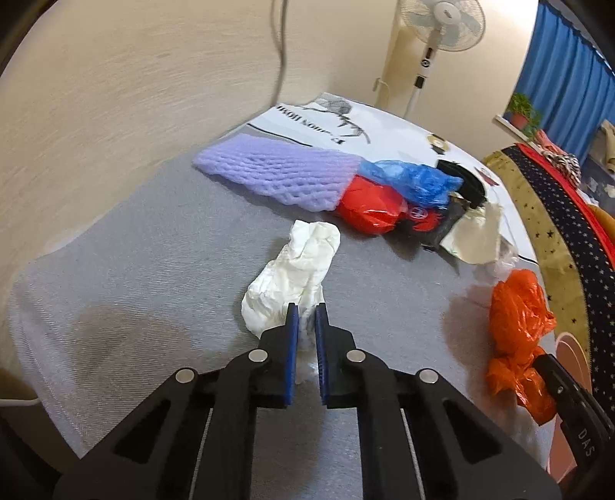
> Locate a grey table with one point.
<153, 292>
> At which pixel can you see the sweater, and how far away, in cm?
Not in view
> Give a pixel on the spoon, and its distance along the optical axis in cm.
No spoon in this image
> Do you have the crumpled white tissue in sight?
Yes
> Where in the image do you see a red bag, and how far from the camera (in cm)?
<368, 207>, 18 cm
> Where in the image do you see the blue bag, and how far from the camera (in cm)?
<415, 178>, 20 cm
